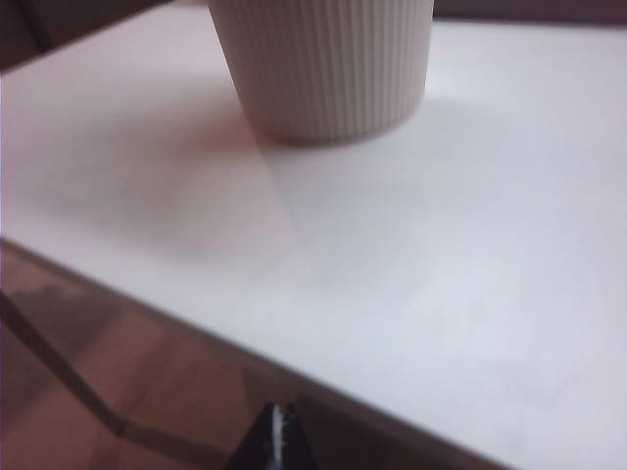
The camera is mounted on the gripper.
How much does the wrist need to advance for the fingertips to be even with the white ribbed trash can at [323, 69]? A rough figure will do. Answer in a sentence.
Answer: Counting only the direction the gripper points, the white ribbed trash can at [323, 69] is ahead of the jaw tips by 0.31m.
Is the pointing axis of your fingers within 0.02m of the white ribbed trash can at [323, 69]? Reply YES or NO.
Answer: YES
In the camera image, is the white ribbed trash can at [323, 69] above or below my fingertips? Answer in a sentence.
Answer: In the camera image, the white ribbed trash can at [323, 69] is above the fingertips.
